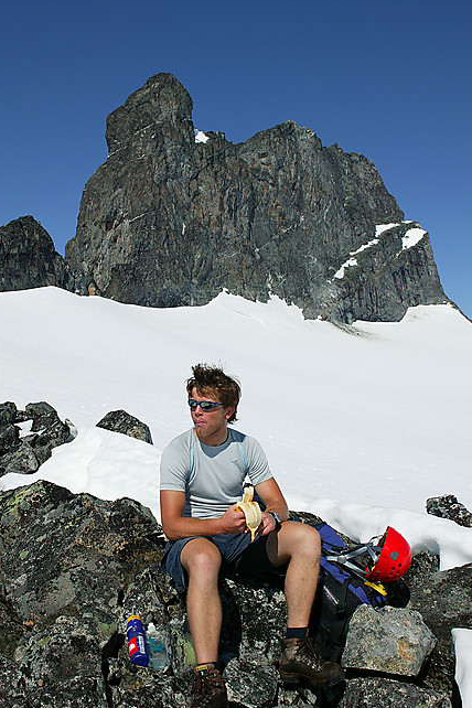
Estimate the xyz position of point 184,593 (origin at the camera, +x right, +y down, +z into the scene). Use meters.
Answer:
(-0.37, 1.74, 3.67)

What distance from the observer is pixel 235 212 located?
207 feet

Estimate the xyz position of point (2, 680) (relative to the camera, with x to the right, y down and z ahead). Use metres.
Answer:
(-1.45, 2.04, 3.10)

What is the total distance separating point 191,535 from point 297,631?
0.91 m

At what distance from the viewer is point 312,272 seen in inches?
2532

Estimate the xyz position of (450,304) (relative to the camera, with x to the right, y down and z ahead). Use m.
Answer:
(28.60, -6.51, 69.62)

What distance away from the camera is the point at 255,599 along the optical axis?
12.0 ft

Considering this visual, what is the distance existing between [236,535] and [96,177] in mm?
66369

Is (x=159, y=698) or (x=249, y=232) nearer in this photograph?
(x=159, y=698)

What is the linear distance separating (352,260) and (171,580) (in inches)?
2699

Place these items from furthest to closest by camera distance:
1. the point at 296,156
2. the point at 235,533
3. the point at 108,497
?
the point at 296,156 > the point at 108,497 > the point at 235,533

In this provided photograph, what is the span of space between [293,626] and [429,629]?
3.20ft

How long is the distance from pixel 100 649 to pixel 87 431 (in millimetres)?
4352

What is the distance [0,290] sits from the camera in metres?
53.5

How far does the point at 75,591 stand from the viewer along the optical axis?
3.89 m

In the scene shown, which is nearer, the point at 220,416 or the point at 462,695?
the point at 462,695

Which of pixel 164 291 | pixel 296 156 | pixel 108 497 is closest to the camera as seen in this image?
pixel 108 497

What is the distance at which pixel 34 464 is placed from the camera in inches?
270

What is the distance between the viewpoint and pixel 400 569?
374 centimetres

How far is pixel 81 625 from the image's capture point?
3.41 m

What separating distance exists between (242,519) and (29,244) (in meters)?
56.9

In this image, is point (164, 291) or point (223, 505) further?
point (164, 291)

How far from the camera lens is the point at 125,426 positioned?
28.6 ft
